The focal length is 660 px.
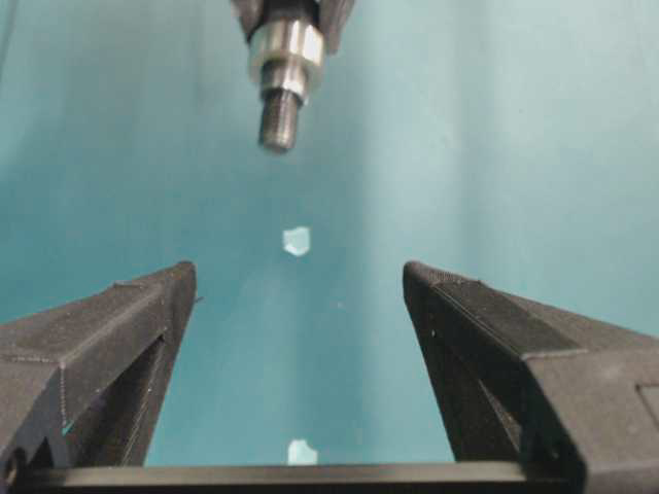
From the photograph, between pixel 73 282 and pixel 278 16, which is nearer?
pixel 278 16

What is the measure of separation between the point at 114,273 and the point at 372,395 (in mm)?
103

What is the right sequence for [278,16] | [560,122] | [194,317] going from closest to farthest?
[278,16] → [194,317] → [560,122]

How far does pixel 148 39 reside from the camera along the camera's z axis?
0.926 feet

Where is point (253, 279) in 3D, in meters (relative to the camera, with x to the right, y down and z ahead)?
(-0.023, 0.013, 0.243)

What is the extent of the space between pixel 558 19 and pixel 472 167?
0.093 m

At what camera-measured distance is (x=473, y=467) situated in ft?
0.232

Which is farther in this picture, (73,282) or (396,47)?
(396,47)

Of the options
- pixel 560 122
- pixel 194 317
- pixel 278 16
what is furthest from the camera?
pixel 560 122

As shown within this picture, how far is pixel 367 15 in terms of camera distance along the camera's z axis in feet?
0.963

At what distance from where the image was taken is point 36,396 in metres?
0.075

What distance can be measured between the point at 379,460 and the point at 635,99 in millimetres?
190

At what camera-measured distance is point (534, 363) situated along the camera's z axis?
8.0 cm

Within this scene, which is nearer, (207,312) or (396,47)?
(207,312)

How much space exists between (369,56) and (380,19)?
0.85 inches

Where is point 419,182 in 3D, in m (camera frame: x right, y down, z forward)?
(0.041, -0.024, 0.262)

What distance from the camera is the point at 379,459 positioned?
22.1 cm

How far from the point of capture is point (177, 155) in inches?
10.25

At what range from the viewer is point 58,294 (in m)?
0.237

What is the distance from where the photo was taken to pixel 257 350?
0.233 metres

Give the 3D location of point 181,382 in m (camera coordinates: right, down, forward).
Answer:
(-0.047, 0.048, 0.227)

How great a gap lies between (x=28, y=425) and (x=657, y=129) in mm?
280
